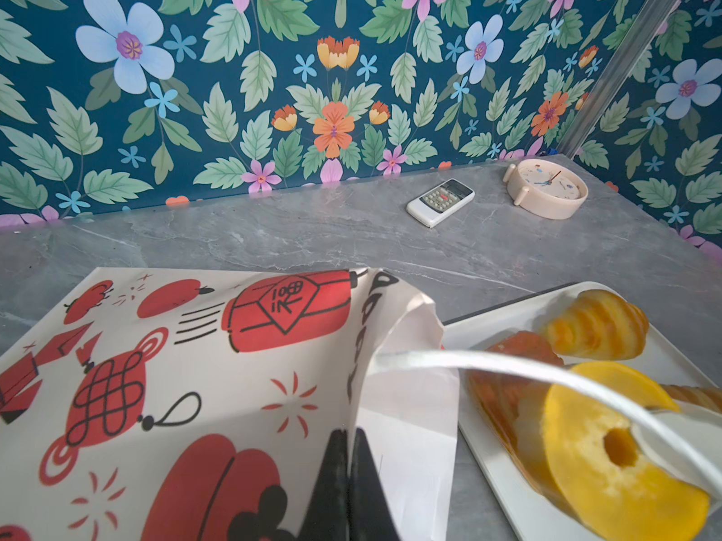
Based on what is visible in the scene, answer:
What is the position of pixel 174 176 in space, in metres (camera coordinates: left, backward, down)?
(0.276, -0.437, -0.129)

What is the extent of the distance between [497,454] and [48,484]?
31.4 cm

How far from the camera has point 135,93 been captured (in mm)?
359

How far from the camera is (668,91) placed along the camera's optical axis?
59.2 cm

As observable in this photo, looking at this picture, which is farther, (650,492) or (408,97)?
(408,97)

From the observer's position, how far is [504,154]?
2.276ft

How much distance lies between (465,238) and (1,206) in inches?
24.90

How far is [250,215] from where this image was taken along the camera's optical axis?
441 mm

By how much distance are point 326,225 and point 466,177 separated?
0.314 metres

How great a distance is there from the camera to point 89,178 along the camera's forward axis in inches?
15.46

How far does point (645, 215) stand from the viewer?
0.593 meters

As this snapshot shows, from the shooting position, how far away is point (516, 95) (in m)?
0.599

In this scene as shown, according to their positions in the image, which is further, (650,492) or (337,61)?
(337,61)

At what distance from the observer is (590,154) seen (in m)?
0.728

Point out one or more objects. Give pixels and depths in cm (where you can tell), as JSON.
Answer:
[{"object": "yellow ring donut", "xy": [592, 468]}, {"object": "paper bag", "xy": [168, 376], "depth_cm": 14.6}]

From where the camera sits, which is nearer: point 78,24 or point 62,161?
point 78,24

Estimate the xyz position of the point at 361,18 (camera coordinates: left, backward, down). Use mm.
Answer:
(0, -408, -315)

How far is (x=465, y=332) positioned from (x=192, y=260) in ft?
1.125
